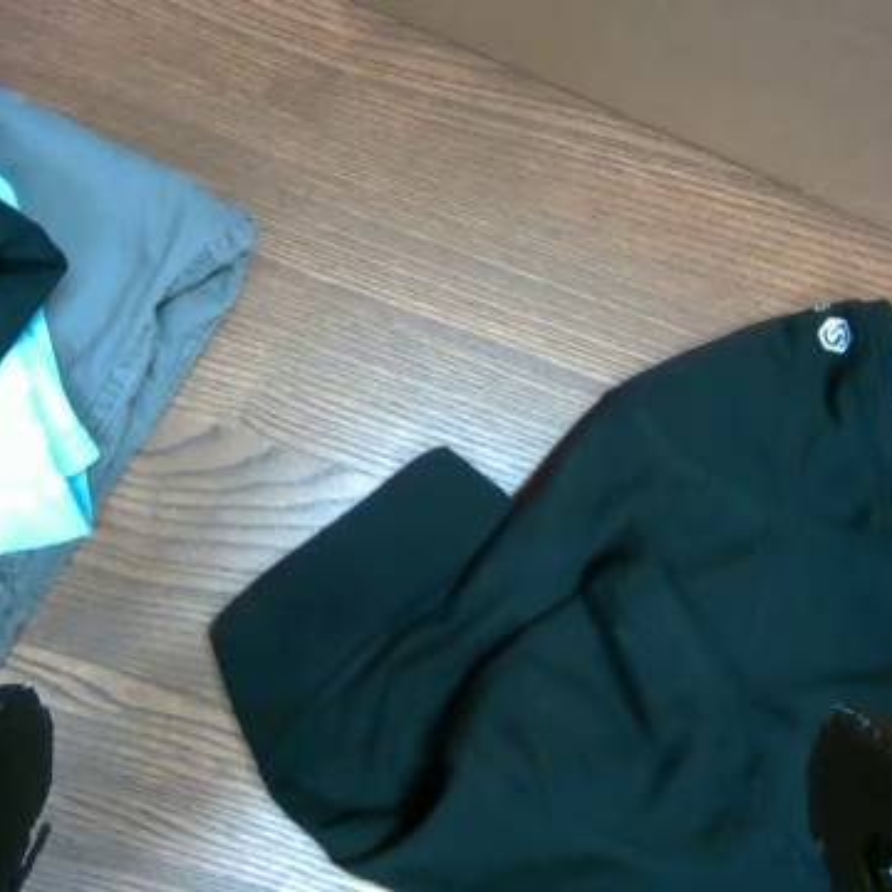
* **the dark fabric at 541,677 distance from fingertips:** 31cm
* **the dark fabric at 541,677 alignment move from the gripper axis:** 5cm to the right, then 20cm down
